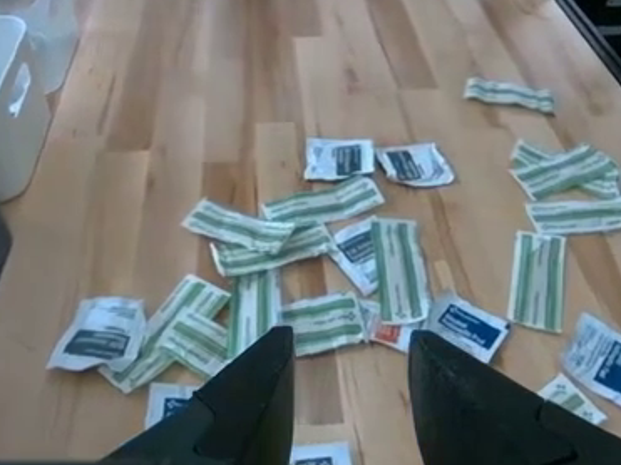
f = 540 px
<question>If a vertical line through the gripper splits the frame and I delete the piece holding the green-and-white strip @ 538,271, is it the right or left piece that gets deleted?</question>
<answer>Right.</answer>
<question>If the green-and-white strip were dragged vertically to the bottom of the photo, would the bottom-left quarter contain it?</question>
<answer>No.</answer>
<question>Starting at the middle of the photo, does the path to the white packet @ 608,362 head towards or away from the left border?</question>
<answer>Away from.</answer>
